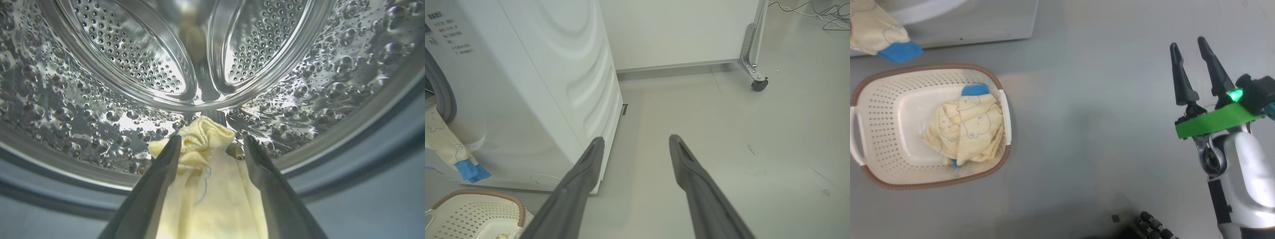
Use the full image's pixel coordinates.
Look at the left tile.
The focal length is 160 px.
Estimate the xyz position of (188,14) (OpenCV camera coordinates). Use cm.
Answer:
(-4.3, -18.7, 29.7)

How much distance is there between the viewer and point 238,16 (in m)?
0.313

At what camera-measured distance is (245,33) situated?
0.323 meters

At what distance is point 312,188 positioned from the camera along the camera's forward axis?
0.421 ft

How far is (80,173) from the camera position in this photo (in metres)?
0.159

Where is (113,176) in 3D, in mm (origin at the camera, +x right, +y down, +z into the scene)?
(-108, 66, 176)

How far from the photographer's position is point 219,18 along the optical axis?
0.307 metres

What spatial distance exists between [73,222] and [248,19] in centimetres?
38.6

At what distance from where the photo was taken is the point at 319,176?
0.127 metres

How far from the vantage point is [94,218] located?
141mm

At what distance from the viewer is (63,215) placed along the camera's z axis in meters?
0.127

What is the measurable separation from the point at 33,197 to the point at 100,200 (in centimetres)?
5.1

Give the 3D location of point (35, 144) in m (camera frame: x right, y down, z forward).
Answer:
(-0.162, 0.026, 0.140)

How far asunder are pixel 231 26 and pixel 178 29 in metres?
0.104

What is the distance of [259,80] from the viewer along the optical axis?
1.245 feet
